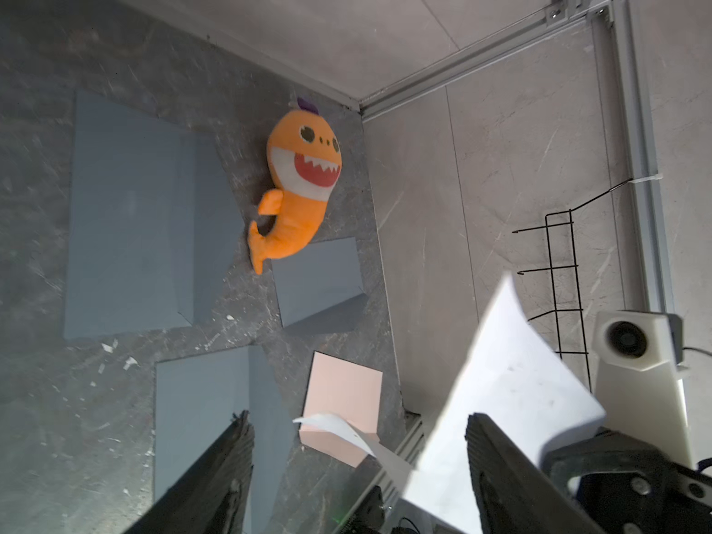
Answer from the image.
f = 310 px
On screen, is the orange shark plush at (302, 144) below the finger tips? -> No.
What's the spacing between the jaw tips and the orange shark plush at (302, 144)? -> ~15.4 inches.
